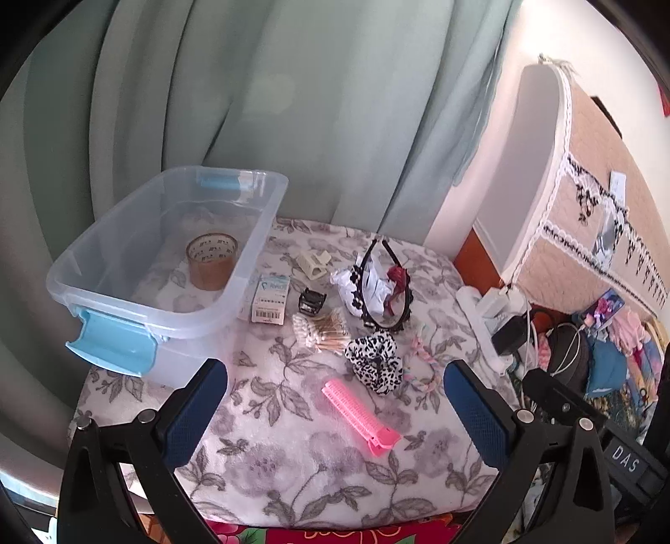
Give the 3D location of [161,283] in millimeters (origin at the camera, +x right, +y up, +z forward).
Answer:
(-283, 6, 355)

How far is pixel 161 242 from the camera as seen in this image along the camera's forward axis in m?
0.360

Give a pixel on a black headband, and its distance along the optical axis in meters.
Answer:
(382, 288), 0.355 meters

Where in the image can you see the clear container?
(165, 255)

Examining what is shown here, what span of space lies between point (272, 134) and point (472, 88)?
0.384 meters

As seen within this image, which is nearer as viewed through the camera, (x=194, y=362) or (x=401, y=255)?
(x=194, y=362)

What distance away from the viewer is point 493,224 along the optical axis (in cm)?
45.3

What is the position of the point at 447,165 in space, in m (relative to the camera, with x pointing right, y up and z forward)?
(0.236, 0.253, 0.449)

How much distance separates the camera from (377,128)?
15.42 inches

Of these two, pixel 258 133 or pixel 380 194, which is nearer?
pixel 258 133

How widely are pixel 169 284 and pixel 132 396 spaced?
7.89 inches

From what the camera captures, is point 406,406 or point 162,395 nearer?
point 162,395

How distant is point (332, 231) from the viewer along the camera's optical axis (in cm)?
56.2

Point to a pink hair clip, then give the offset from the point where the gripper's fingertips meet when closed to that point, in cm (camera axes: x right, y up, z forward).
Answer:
[360, 422], offset (3.0, -11.1, 11.9)

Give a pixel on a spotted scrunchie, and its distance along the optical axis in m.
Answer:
(374, 364), 0.311 m

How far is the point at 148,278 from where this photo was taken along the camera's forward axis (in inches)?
13.91

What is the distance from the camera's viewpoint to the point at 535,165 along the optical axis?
0.321 m

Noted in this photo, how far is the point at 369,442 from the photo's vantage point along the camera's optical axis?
0.243 m

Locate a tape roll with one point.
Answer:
(211,261)

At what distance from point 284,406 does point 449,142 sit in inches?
20.56

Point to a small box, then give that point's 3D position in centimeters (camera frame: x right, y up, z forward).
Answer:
[270,299], at (-8.8, -1.6, 35.1)

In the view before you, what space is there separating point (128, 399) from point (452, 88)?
0.687m

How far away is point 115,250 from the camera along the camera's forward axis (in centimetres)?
22.3
